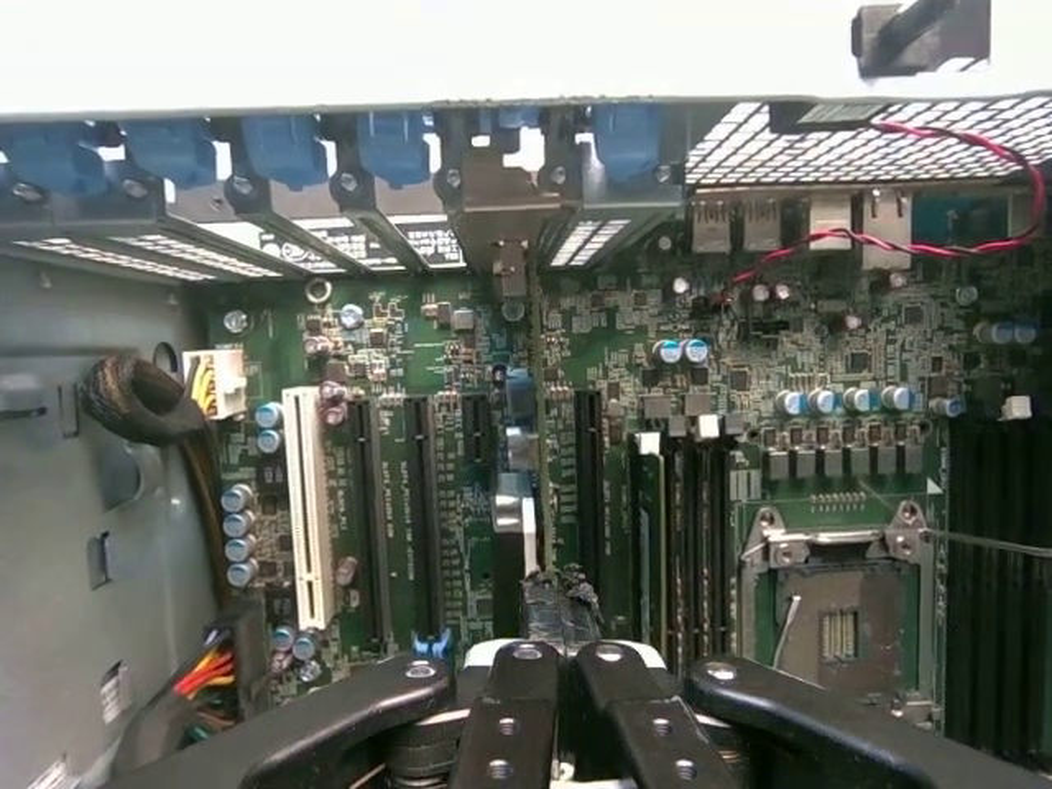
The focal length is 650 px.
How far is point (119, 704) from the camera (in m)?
0.18
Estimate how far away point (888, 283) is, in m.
0.24
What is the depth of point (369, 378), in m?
0.24
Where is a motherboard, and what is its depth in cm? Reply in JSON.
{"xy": [702, 447], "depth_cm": 23.6}
